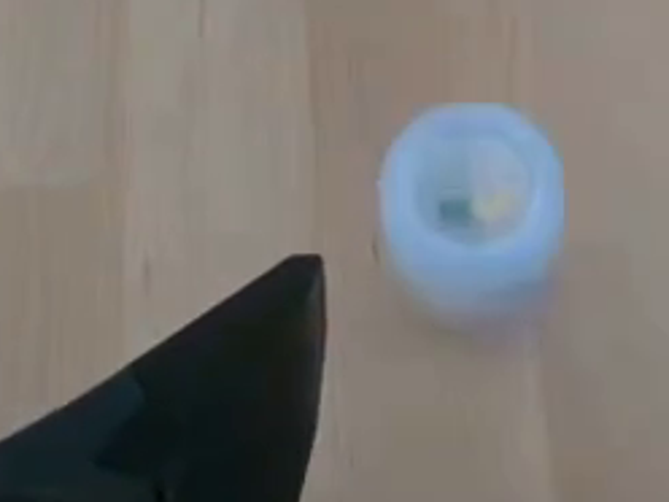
i need the depth for the surface at (435, 68)
Answer: 214 mm
Is the surface at (260, 403) further back in the scene than the surface at (524, 66)? Write 1 for yes and 0 for no.
Answer: 0
what is distance of the surface at (192, 271) to the camera
Answer: 211 mm
how far is it the surface at (260, 403) to the surface at (557, 74)
Answer: 154 mm
Could you estimate how far the surface at (47, 122) is from the camera?
Answer: 226 mm
Please tell me the depth of the surface at (333, 28) as seen from the camera.
Answer: 221 mm
How far away from the viewer does the surface at (557, 74) sit?
Answer: 209 mm
